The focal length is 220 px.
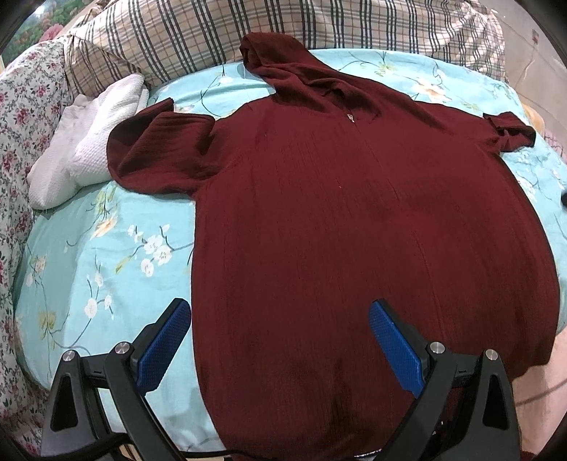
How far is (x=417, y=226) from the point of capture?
0.209 metres

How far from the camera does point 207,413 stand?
0.140 metres

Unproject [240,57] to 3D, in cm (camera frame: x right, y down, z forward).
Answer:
(-10.3, -43.3, 42.9)

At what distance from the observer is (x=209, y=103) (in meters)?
0.385

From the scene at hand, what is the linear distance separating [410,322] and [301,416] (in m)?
0.120

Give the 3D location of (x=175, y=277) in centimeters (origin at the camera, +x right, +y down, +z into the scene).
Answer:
(-11.6, 5.0, 21.5)

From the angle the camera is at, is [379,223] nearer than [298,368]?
No

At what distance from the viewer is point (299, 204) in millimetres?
238

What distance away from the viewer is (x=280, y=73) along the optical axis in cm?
36.2

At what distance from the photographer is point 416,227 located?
8.18 inches

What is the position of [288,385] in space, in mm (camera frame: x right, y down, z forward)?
(4, 122, 146)

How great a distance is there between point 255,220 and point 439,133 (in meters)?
0.333

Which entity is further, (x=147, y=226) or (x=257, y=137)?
(x=257, y=137)

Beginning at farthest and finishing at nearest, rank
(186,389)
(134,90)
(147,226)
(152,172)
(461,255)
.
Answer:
(134,90) > (152,172) > (147,226) > (461,255) > (186,389)

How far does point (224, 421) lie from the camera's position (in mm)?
131

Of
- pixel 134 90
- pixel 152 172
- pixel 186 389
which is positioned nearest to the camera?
pixel 186 389

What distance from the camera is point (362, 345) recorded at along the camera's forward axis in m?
0.157

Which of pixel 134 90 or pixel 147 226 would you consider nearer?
pixel 147 226

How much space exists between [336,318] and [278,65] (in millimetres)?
454

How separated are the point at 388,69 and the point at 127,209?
618 mm

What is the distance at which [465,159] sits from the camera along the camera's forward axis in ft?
0.803

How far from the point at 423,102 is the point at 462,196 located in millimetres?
254

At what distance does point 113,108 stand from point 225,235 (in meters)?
0.439
